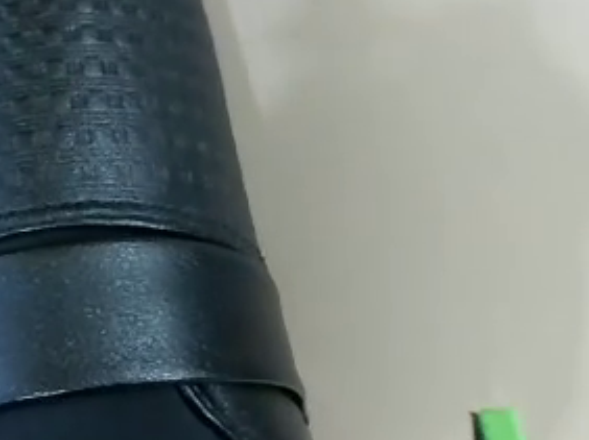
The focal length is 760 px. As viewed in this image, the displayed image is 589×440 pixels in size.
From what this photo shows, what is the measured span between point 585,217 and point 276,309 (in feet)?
0.354

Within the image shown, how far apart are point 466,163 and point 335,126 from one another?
1.40 inches

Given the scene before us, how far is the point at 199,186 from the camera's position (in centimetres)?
12.3

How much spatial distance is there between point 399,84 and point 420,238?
0.135 feet

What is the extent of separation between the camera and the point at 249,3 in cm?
17.5

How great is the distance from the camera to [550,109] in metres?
0.188

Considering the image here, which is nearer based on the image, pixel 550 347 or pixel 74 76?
pixel 74 76

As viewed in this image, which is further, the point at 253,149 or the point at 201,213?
the point at 253,149

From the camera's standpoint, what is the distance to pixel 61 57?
117 mm

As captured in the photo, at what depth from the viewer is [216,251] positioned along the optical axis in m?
0.120

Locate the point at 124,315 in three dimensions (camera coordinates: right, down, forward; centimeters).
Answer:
(-2.4, 1.4, 10.6)

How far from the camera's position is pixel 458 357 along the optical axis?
0.208m

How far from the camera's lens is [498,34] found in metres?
0.181

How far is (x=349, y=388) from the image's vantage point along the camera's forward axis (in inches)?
8.23

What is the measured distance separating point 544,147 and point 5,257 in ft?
0.455

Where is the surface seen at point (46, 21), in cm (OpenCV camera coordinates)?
(-4.1, -3.3, 11.8)

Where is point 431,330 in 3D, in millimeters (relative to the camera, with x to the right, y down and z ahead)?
(38, 30, 205)

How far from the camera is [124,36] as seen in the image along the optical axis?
0.401 ft

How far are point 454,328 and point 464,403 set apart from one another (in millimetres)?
25

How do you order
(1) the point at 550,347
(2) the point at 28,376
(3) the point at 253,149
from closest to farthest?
(2) the point at 28,376 < (3) the point at 253,149 < (1) the point at 550,347

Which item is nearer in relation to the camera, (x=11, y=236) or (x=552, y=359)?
(x=11, y=236)

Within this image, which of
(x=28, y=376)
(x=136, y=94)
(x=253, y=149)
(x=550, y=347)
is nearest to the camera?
(x=28, y=376)
